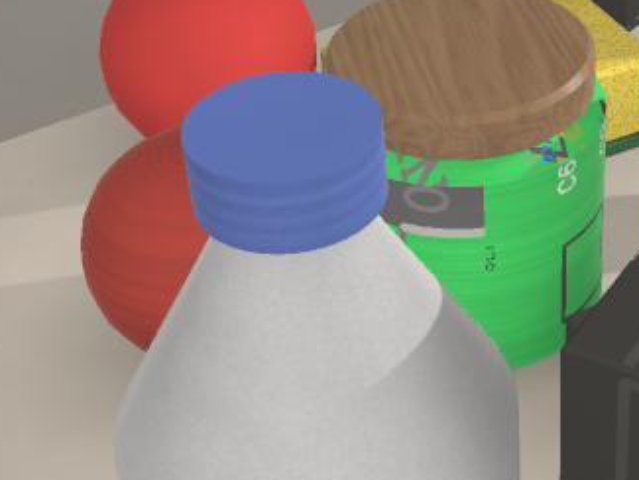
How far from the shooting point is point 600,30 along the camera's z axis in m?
0.543

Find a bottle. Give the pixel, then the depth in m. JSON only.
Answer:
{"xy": [317, 406], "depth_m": 0.230}

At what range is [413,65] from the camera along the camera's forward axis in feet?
1.387

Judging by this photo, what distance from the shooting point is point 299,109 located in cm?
22.8

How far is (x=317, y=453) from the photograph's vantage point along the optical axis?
231mm

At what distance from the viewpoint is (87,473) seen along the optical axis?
44.4 centimetres

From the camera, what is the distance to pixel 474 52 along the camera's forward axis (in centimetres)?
42.6

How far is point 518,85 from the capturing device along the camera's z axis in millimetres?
410

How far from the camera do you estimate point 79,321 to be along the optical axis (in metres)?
0.498
